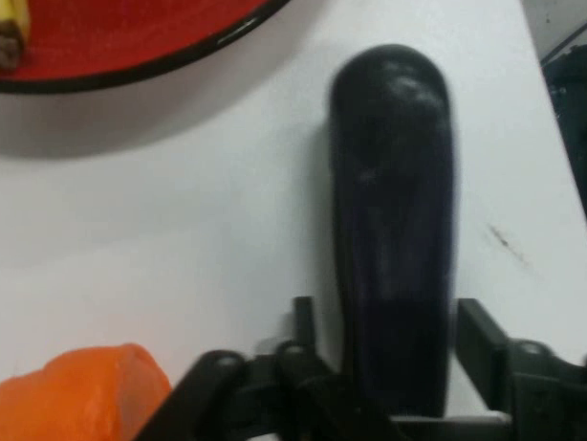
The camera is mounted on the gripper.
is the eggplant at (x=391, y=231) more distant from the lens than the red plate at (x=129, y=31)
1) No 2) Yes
1
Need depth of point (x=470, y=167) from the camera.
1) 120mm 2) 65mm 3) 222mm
3
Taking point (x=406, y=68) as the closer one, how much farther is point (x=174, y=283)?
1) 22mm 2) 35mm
2
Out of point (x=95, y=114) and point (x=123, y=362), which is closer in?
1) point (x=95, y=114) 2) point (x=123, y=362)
2
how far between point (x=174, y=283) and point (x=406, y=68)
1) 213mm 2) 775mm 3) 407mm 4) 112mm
4
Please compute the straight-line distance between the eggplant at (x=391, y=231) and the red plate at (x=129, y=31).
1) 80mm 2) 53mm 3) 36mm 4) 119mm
4
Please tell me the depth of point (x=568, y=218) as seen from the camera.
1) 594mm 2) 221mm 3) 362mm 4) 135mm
2
